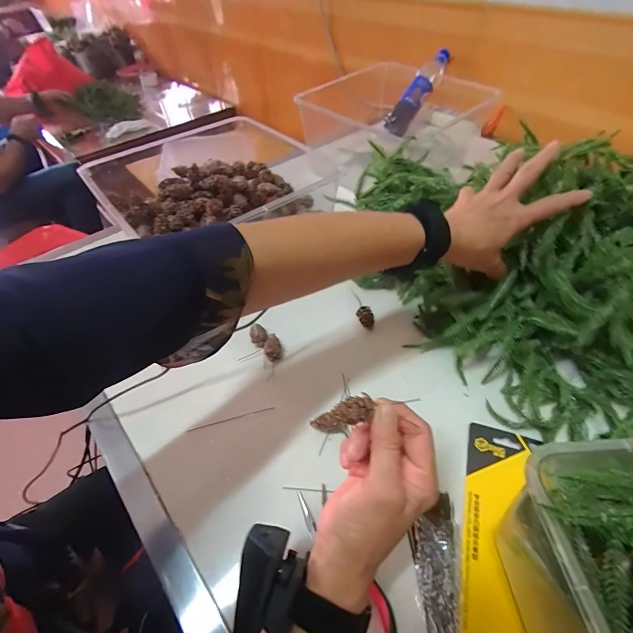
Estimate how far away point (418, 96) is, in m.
0.83
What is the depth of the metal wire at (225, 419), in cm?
39.4
